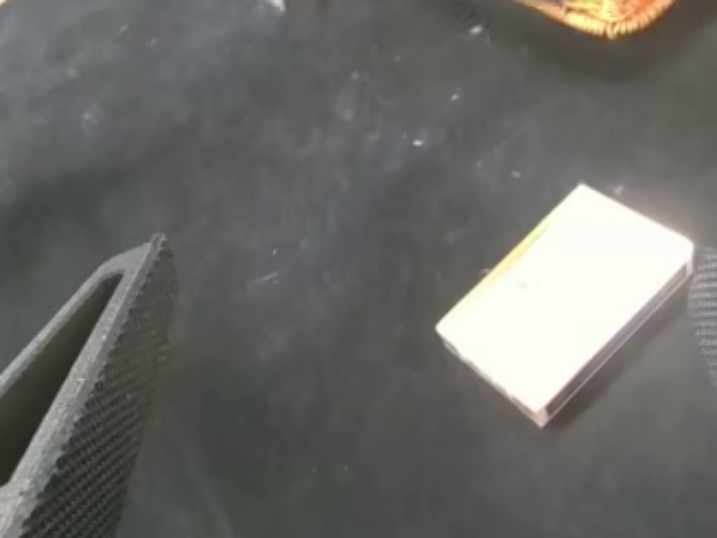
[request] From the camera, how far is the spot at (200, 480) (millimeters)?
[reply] Looking through the camera, the spot at (200, 480) is about 337 mm away.
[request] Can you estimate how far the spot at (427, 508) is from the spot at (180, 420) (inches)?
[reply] From the spot at (180, 420) to the spot at (427, 508) it is 5.6 in.
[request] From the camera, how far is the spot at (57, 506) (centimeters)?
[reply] The estimated depth of the spot at (57, 506) from the camera is 8.2 cm.
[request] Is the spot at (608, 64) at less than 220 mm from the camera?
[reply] no
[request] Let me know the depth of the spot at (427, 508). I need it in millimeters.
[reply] The camera sees the spot at (427, 508) at a depth of 287 mm.
